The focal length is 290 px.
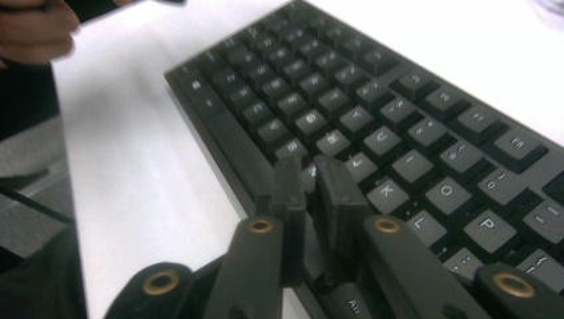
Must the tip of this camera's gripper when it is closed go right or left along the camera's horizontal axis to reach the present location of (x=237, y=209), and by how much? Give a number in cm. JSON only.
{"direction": "left", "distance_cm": 3.3}

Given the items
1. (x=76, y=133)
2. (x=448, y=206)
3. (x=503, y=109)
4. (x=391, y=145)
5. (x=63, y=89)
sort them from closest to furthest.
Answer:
(x=448, y=206) → (x=391, y=145) → (x=503, y=109) → (x=76, y=133) → (x=63, y=89)

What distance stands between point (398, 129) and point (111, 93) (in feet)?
0.75

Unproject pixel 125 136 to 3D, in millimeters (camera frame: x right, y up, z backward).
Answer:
(-114, 17, -210)

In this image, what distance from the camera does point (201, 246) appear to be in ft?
0.49

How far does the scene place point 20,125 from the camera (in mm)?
1131

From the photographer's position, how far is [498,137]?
12.9 cm

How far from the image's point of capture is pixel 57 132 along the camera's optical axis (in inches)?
49.42

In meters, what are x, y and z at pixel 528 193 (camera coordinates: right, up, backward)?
(0.098, -0.013, -0.114)

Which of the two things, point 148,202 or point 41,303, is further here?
point 41,303

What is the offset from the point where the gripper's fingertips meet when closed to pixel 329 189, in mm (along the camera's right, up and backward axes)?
(4, -2, 33)

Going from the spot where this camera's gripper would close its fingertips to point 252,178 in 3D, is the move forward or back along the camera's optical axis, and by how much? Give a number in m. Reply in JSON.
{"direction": "forward", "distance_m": 0.035}

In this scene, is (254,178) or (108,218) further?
(108,218)

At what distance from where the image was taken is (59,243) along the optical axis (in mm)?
235

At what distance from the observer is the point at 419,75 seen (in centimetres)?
15.8

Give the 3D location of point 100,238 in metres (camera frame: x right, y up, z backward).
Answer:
(-0.104, -0.046, -0.165)

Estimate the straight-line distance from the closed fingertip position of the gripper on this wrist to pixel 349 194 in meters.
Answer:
0.04

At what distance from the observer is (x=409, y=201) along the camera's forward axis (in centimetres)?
12.2

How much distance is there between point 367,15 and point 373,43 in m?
0.07

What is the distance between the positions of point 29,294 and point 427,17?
0.36m

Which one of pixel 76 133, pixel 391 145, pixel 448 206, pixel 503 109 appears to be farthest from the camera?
pixel 76 133

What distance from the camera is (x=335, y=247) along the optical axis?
72 millimetres

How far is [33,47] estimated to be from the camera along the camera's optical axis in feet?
0.61

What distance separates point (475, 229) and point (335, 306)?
0.199ft

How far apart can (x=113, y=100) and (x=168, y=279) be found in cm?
22.8

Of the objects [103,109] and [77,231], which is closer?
[77,231]
